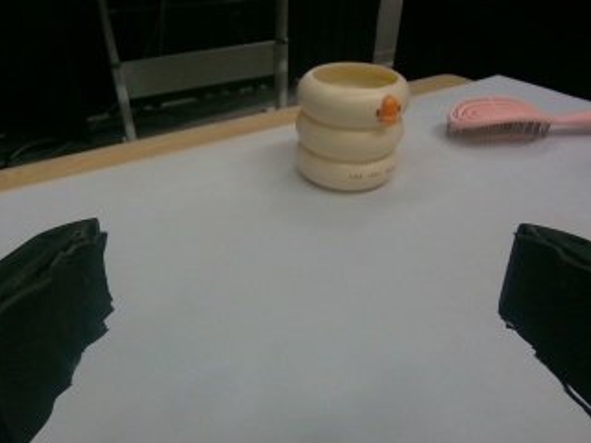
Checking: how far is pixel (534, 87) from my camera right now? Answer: Around 659 mm.
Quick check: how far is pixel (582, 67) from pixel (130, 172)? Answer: Around 1054 mm.
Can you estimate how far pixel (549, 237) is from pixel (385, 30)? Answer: Around 2914 mm.
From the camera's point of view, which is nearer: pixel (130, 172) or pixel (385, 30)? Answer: Pixel (130, 172).
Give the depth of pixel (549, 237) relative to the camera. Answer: Around 85 mm.
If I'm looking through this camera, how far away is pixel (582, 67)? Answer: Around 975 mm.
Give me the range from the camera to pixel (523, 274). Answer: Around 88 mm.
